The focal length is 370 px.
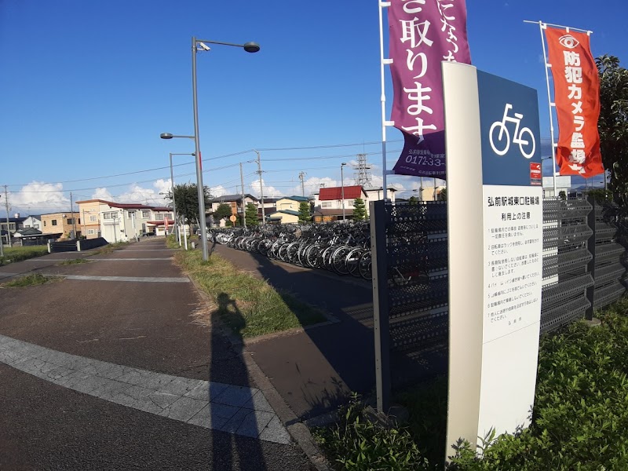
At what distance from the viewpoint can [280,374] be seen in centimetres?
368

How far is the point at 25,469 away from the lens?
2.40 metres

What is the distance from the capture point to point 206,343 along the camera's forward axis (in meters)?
4.79

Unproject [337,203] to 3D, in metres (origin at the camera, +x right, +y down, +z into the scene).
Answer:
(4.43, -6.08, 71.12)

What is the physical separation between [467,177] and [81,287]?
35.3 ft

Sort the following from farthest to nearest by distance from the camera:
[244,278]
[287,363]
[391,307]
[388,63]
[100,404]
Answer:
[244,278]
[388,63]
[287,363]
[100,404]
[391,307]

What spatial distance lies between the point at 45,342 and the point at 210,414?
3.58 meters

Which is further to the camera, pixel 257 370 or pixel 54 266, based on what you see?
pixel 54 266

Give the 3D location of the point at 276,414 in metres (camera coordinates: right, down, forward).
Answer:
(-0.30, 1.42, 2.95)

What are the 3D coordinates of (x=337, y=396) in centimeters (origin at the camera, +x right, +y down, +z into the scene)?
(20, 136, 315)

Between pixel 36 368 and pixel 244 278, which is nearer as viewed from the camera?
pixel 36 368

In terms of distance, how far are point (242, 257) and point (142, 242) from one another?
34732mm

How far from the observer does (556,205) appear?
399 cm

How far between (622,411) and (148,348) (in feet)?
15.4

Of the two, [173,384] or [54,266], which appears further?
[54,266]

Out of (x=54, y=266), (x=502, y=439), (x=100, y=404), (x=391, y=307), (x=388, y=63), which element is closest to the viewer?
(x=502, y=439)

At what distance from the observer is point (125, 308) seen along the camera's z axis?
282 inches

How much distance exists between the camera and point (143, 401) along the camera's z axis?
327 centimetres

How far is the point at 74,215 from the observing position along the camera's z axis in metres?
72.1

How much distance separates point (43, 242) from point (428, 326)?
51.1 metres

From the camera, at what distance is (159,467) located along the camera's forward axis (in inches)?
93.0

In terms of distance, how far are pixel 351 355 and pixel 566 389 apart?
75.6 inches

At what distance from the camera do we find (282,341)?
4.58 metres
